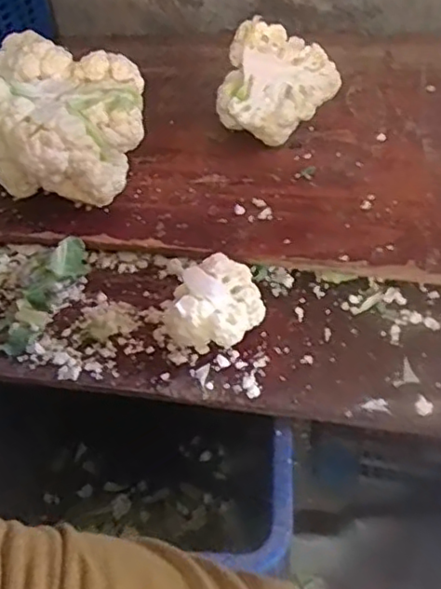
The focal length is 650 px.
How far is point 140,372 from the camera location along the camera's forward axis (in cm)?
62.3

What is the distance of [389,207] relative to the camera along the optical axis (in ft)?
2.381

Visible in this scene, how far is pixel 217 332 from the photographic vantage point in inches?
23.11

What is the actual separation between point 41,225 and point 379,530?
539 mm

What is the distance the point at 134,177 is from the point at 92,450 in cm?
38.1

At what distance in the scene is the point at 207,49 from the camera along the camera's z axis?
1.131 m

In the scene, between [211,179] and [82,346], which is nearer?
[82,346]

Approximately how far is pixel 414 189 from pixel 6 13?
0.802 m

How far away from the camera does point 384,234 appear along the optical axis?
690 mm

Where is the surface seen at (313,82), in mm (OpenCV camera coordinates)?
(123, -280, 832)

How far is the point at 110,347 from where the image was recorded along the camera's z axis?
25.66 inches

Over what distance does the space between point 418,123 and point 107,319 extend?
505 millimetres

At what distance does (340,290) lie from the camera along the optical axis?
0.667 metres

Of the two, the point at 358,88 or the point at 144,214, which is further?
the point at 358,88

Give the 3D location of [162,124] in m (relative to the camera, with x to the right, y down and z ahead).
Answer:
(-0.084, -0.244, 0.909)

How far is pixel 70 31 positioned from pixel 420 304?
888mm

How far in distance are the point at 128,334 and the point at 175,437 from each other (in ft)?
0.983

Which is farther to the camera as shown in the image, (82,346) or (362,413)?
(82,346)

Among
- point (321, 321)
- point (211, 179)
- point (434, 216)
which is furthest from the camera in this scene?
point (211, 179)

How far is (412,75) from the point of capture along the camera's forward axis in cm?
97.0

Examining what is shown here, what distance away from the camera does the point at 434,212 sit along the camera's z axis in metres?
0.713

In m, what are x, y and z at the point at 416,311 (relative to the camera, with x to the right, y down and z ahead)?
(0.194, 0.017, 0.641)

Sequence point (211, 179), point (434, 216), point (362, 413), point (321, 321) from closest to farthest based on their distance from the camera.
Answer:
point (362, 413) < point (321, 321) < point (434, 216) < point (211, 179)
